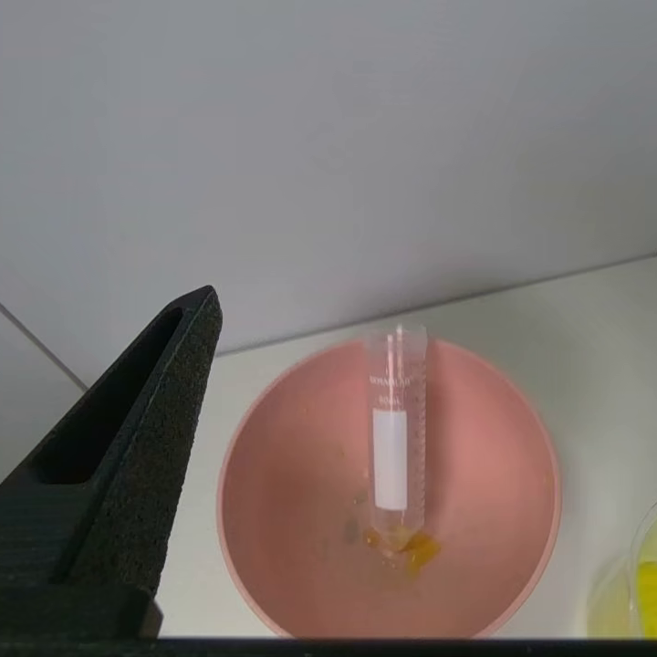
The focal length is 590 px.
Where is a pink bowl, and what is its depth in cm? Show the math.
Pixel: (549, 475)
Edges: (219, 488), (558, 488)
Apparent size = 558 - 219 = 339 px
True size ≈ 14.7 cm
Distance = focal length * true size / apparent size = 590 * 14.7 / 339 = 25.6 cm
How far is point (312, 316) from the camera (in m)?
0.38
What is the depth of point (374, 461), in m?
0.28
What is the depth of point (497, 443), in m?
0.29
